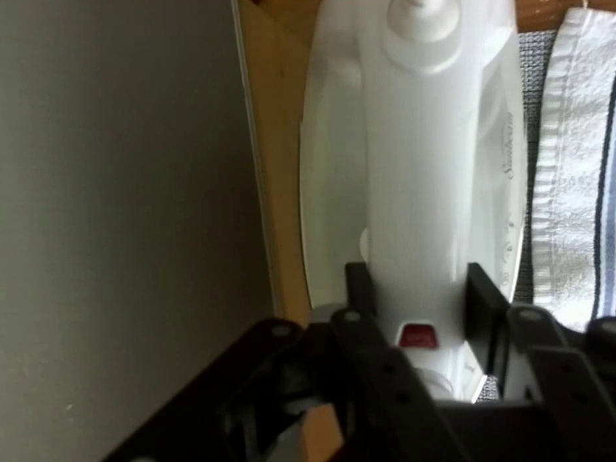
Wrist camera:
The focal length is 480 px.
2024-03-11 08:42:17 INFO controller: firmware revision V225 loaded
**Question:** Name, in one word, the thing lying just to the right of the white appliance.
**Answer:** Towel.

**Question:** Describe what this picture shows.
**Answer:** Black gripper fingers are around the long white handle-like part of an appliance, with a striped towel on the right, a wooden surface below and a plain grey panel on the left.

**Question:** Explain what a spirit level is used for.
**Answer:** A spirit level is used to check whether a surface is perfectly horizontal or vertical.

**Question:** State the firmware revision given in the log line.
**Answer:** The firmware revision is V225.

**Question:** Check: the point at (x=67, y=225) nearer than 23cm to camera? True or false?
**Answer:** False

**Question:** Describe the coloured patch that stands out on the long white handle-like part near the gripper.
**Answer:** It is a small, dark red patch.

**Question:** What's the straight distance from the point at (x=67, y=225) over to point (x=17, y=303) (centimetres)?
**Answer:** 8.9cm

